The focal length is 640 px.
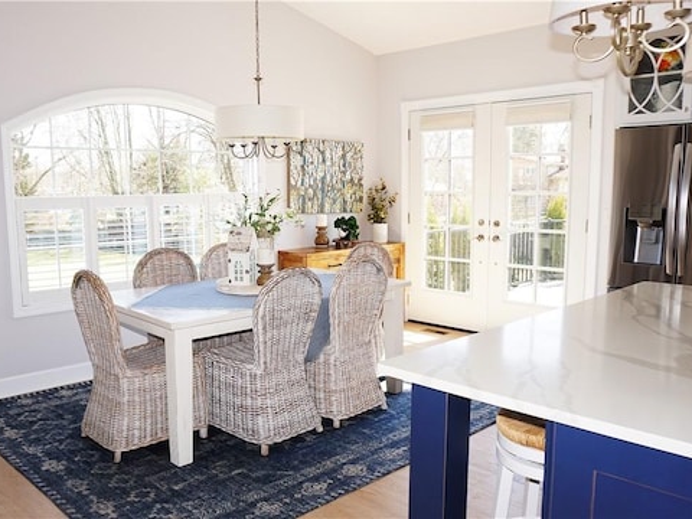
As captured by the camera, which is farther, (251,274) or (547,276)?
(547,276)

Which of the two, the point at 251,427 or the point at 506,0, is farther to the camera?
the point at 506,0

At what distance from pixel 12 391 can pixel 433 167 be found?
3.99 meters

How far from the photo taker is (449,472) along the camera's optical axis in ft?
5.50

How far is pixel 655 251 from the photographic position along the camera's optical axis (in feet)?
14.2

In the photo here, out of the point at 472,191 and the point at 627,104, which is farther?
the point at 472,191

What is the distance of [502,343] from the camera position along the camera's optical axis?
1968mm

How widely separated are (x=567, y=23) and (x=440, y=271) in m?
4.14

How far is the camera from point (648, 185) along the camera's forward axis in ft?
14.1

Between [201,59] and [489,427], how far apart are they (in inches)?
135

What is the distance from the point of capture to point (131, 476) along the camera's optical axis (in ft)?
9.70

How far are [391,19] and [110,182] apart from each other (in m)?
2.74

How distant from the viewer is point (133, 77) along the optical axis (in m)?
4.55

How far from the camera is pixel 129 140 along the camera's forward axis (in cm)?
464

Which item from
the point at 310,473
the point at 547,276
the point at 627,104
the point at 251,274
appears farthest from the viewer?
the point at 547,276

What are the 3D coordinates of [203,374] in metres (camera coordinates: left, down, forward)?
(0.76, 0.61, 3.39)

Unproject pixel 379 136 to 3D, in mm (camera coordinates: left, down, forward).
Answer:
(-339, -1244, 6446)

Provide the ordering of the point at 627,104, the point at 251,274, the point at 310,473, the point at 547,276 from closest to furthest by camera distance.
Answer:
the point at 310,473
the point at 251,274
the point at 627,104
the point at 547,276

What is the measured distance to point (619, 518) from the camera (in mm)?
1379

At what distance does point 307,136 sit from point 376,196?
1007mm

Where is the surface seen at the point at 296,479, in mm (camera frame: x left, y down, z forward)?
(232, 1019, 2950)

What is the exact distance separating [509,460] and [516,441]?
0.07 meters

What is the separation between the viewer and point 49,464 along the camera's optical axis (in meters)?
3.08
